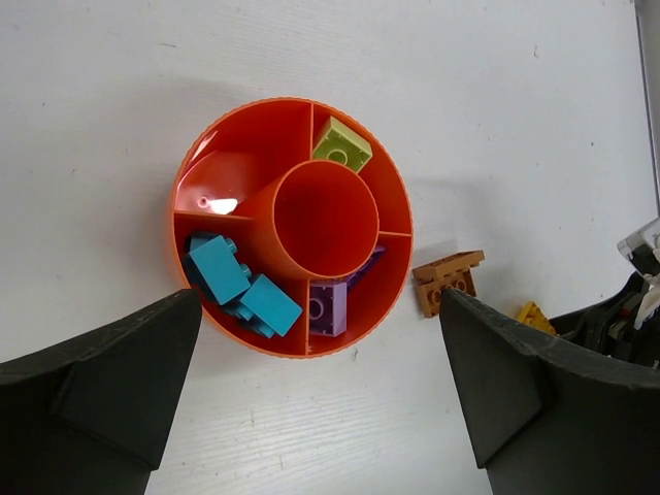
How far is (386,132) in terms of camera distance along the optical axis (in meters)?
0.379

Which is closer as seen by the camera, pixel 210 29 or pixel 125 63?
pixel 125 63

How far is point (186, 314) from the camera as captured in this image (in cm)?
13.9

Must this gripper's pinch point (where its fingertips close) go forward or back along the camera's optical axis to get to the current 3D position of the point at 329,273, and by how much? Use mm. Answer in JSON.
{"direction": "forward", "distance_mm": 73}

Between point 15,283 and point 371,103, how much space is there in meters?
0.306

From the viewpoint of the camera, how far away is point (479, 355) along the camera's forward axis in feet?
0.362

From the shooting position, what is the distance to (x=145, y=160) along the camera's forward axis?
27.8 cm

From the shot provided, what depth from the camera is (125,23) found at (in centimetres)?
27.9

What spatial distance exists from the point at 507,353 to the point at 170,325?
97 millimetres

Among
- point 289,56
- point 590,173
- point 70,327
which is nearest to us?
point 70,327

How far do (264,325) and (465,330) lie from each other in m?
0.124

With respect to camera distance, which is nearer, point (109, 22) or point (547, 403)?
point (547, 403)

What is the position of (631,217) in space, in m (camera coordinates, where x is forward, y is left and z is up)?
(0.574, -0.430, 0.052)

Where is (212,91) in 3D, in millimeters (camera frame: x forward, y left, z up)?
(304, 91, 123)

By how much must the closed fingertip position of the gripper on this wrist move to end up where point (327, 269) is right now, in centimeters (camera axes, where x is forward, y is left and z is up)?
(8.3, -0.3, 0.7)

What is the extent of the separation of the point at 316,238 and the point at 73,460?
19.6 centimetres

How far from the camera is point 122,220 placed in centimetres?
26.7

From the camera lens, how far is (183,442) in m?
0.273

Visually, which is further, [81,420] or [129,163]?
[129,163]

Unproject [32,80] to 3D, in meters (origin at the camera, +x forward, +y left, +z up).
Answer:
(0.251, 0.189, 0.108)

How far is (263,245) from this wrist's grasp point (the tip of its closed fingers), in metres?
0.069

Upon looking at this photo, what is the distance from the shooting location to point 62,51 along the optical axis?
26.0 centimetres

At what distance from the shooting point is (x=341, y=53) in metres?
0.363

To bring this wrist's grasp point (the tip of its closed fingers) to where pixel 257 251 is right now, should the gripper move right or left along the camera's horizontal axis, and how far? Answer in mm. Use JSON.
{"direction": "left", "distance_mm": 35}

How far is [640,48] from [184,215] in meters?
0.776

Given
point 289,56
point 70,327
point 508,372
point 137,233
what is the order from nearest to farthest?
1. point 508,372
2. point 70,327
3. point 137,233
4. point 289,56

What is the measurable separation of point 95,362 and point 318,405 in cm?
25.8
